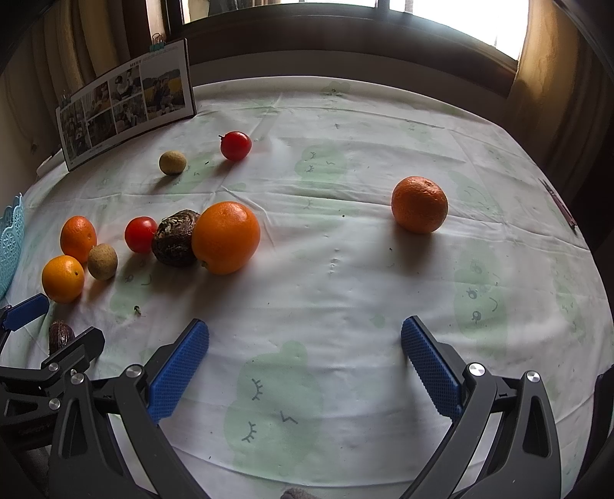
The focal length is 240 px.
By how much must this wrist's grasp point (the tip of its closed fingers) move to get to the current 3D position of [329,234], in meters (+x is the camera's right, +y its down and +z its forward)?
(0.014, -0.049, 0.018)

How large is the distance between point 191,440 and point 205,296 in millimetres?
81

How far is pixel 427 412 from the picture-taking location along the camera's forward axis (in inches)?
3.27

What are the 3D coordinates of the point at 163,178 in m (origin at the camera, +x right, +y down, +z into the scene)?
(-0.142, -0.076, 0.196)

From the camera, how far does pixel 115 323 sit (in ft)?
0.364

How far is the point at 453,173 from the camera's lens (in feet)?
0.637

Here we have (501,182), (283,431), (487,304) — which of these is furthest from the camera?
(501,182)

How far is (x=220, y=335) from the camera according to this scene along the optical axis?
4.37 inches

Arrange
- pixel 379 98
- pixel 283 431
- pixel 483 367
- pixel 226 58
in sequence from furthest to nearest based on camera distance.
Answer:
pixel 226 58 > pixel 379 98 > pixel 283 431 > pixel 483 367

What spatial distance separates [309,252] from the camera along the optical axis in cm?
14.0

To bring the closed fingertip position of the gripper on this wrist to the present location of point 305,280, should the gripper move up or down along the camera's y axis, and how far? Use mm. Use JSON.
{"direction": "up", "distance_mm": 22}

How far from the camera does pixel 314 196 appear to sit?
17.0 centimetres

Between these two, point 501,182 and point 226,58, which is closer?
point 501,182

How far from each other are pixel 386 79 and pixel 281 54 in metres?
0.299

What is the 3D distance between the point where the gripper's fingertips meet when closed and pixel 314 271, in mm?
27

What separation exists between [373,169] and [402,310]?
128 millimetres

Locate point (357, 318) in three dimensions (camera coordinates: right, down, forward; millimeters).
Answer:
(26, 33, 115)

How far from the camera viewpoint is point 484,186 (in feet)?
0.606

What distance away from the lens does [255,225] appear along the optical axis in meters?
0.124

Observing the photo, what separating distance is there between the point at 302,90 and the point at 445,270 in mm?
352

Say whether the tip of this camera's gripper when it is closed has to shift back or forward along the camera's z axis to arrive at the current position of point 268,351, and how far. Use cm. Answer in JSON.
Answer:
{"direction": "back", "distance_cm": 2.3}

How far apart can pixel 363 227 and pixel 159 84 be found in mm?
375

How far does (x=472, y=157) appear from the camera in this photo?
0.218 meters

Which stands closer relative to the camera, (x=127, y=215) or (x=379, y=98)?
(x=127, y=215)

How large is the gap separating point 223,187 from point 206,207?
0.076 feet

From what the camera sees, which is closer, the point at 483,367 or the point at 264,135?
the point at 483,367

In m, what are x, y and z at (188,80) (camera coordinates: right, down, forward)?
(-0.180, -0.267, 0.255)
